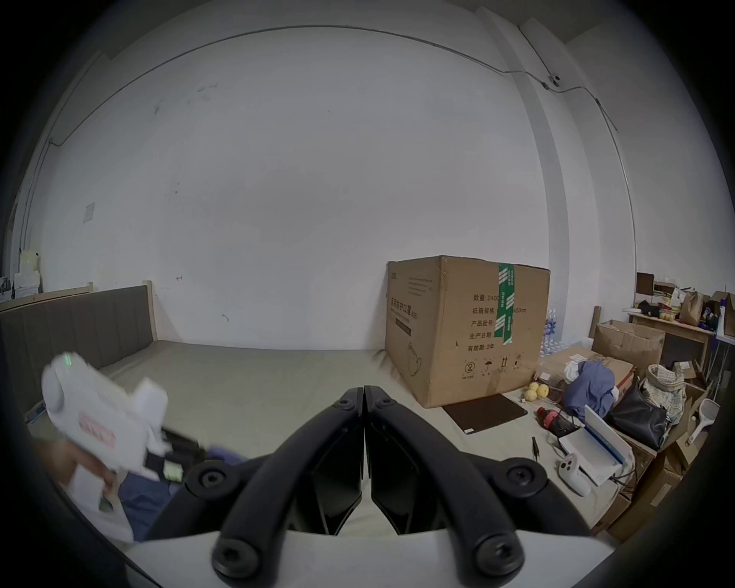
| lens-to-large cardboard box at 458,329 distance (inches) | 24.6 |
